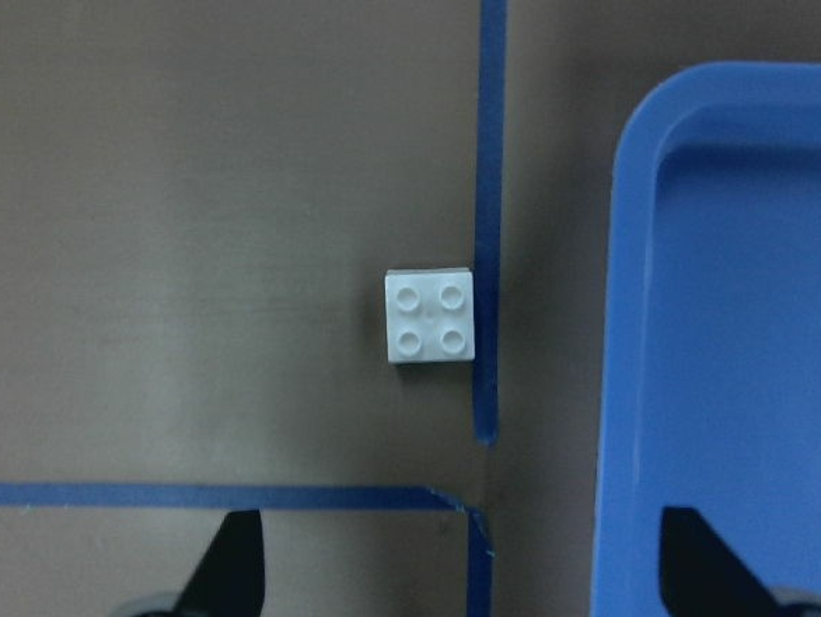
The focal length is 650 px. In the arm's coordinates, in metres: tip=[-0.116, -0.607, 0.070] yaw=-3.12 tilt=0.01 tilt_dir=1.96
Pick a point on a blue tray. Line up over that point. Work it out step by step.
Blue tray: at (729, 421)
Going straight down, the gripper lands at: (446, 407)
Error right in the image ≈ 0.107 m
Error up in the image ≈ -0.005 m
Image right, in the arm's axes = (cos(yaw), sin(yaw)) = (cos(-3.12), sin(-3.12)) = (-1.000, -0.022)
Image up, in the arm's axes = (-sin(yaw), cos(yaw)) = (0.022, -1.000)
Move = error right · image right + error up · image up = 0.107 · (-1.000, -0.022) + (-0.005) · (0.022, -1.000) = (-0.107, 0.003) m
New position = tip + move = (-0.116, -0.607) + (-0.107, 0.003) = (-0.223, -0.604) m
Length of the move = √((-0.107)² + 0.003²) = 0.107 m
Lined up before the move (within 0.02 m)? 0.107 ≥ 0.02, so no
